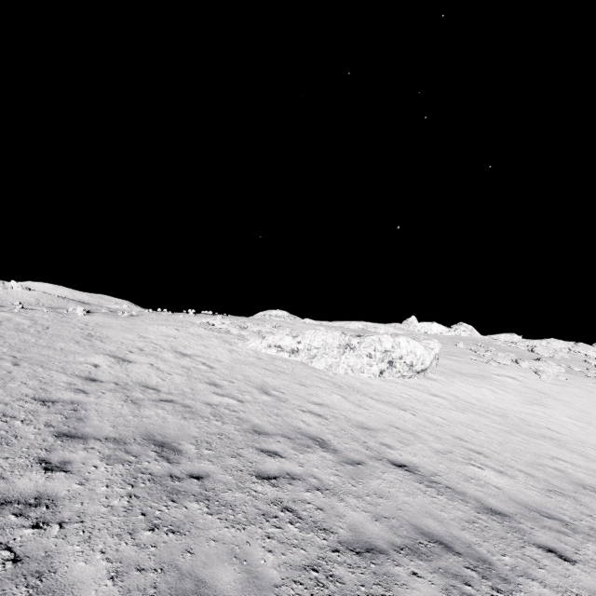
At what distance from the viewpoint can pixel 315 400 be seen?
39.7 feet

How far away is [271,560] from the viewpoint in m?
3.92

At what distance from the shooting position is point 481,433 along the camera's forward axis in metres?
12.5

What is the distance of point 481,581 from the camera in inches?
175

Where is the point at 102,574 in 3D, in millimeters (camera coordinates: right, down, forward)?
(-2097, 2968, 3203)

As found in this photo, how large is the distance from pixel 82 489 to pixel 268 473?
320 cm

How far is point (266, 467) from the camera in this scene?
6336mm

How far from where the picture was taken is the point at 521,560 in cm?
519

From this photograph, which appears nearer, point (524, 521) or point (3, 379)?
point (524, 521)

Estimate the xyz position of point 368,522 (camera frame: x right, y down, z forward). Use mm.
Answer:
(1228, 3927, 5203)

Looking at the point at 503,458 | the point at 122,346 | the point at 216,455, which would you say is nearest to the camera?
the point at 216,455

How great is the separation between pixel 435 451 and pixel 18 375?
12.8m

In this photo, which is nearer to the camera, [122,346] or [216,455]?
[216,455]

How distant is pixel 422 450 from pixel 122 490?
8.46 meters

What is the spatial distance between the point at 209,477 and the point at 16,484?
110 inches

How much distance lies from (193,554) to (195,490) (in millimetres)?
1397

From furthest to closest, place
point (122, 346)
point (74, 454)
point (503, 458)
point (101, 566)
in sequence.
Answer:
point (122, 346) > point (503, 458) > point (74, 454) > point (101, 566)

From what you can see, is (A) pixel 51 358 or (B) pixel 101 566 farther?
(A) pixel 51 358

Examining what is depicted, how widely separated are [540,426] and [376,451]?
11938mm

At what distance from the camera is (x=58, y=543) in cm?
346

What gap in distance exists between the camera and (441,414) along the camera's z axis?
13.8m

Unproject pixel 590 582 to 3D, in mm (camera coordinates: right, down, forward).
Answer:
(4979, 4837, 5066)

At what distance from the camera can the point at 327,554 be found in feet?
14.0
